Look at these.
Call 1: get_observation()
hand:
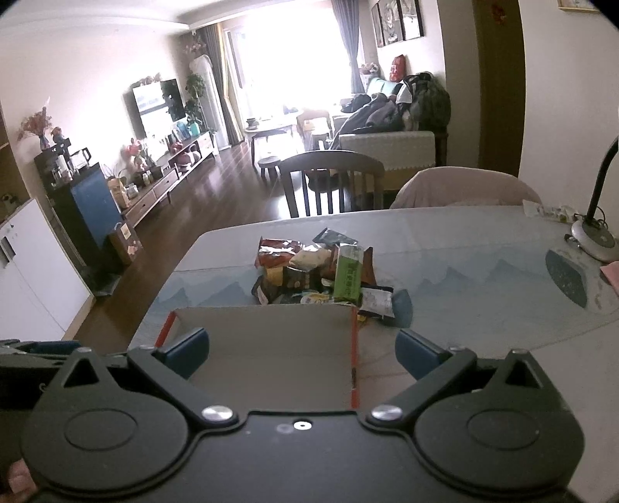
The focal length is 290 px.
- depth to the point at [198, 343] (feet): 0.4
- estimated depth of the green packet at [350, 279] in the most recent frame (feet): 1.6
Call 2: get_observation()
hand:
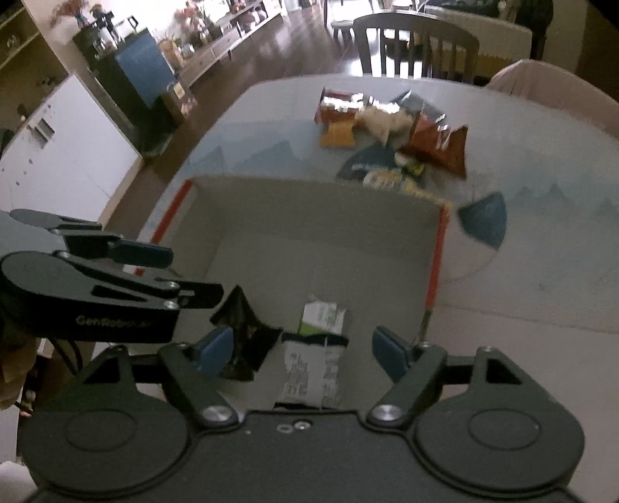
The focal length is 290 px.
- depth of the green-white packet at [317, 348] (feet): 0.9
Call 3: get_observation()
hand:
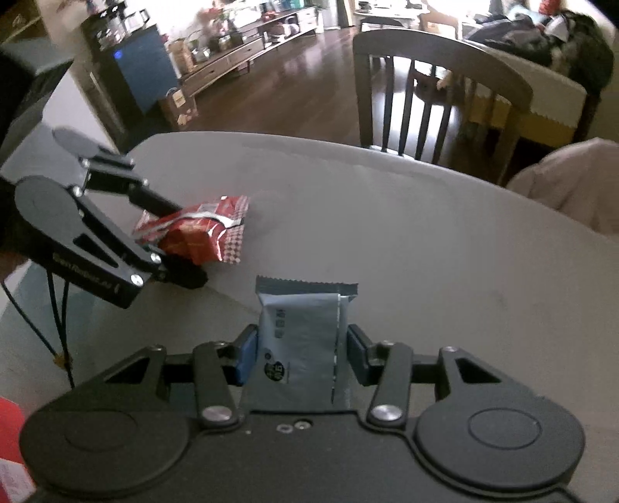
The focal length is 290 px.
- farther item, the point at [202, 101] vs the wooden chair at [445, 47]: point at [202, 101]
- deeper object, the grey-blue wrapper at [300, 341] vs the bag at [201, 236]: bag
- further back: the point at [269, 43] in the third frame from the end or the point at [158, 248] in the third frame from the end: point at [269, 43] in the third frame from the end
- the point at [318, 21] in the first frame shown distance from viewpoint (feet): 11.1
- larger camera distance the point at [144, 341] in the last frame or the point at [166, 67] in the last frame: point at [166, 67] in the last frame
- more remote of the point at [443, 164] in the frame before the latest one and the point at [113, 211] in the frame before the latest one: point at [113, 211] in the frame before the latest one
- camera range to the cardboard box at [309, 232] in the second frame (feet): 1.1
